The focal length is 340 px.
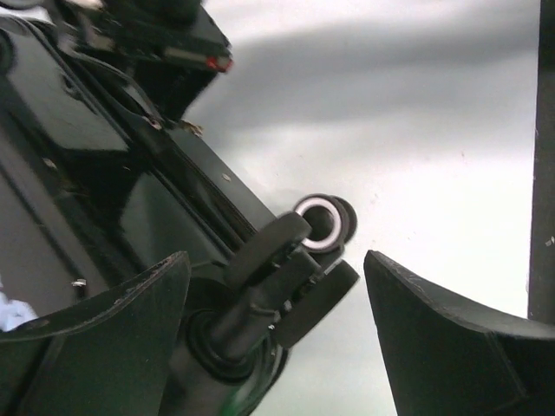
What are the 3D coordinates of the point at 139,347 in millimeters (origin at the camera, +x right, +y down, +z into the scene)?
(-40, 39, 91)

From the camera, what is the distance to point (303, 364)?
364mm

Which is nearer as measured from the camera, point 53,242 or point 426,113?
point 53,242

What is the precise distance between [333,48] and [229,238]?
0.222 metres

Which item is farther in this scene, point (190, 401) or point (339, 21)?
point (339, 21)

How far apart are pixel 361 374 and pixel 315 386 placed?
55 mm

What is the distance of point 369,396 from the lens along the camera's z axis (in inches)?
13.49

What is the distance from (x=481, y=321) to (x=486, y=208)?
270 millimetres

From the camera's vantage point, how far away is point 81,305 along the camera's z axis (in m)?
0.081

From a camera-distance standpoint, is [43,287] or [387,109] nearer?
[43,287]

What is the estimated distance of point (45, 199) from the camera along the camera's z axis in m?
0.168

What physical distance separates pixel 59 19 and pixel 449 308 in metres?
0.208

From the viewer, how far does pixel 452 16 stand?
0.295m

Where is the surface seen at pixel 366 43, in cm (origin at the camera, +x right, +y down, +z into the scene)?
(8.0, -16.1, 32.0)

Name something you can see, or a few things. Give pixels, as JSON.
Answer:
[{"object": "caster wheel", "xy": [323, 222]}]

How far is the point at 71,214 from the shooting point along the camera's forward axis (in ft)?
0.565

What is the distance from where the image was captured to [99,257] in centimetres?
16.8

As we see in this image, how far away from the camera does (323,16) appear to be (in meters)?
0.332
